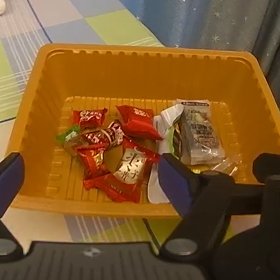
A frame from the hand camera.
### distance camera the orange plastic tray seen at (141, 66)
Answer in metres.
0.370 m

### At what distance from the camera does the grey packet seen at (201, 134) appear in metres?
0.341 m

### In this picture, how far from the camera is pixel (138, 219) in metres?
0.304 m

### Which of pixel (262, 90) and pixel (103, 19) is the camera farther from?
Pixel (103, 19)

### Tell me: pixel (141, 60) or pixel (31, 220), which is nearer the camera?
Pixel (31, 220)

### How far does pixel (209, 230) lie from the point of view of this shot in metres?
0.074 m

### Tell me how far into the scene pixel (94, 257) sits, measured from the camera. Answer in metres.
0.063 m

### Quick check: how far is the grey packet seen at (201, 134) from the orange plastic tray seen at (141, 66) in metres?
0.111 m

